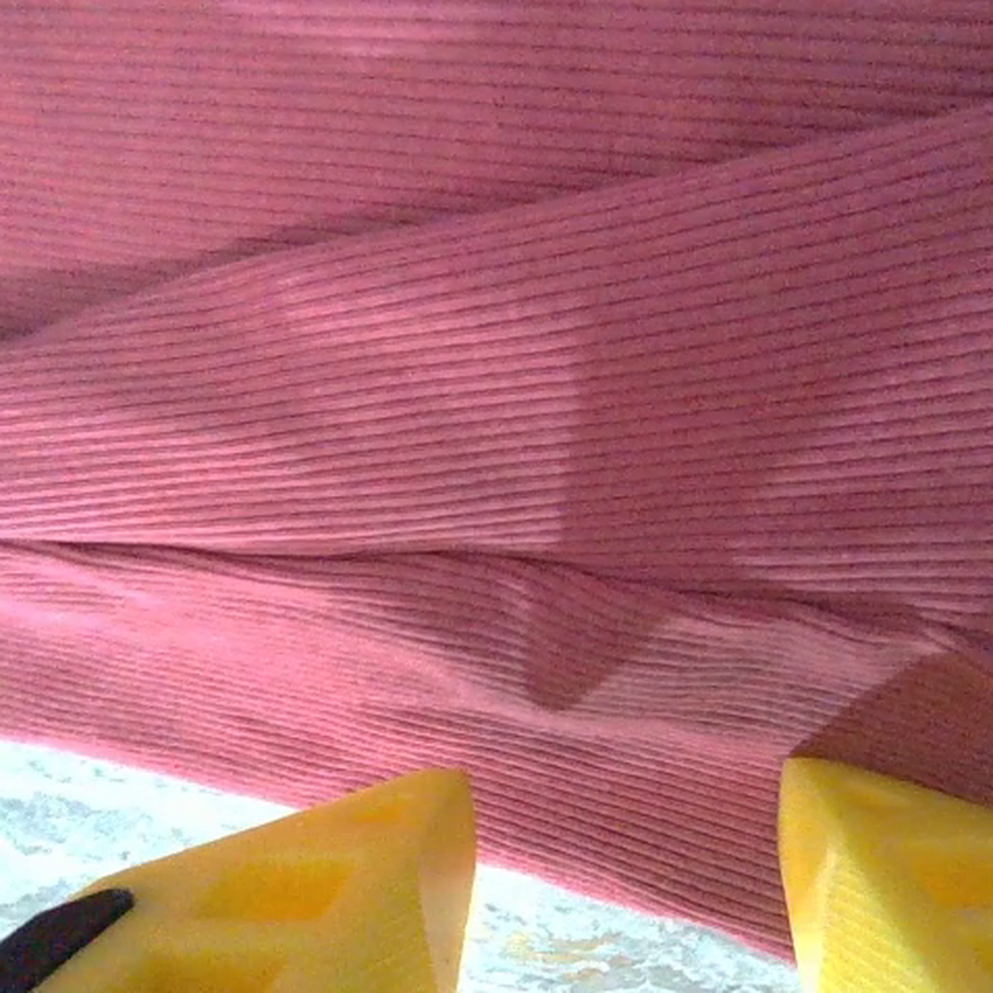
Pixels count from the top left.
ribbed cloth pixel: x=615, y=412
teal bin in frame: No
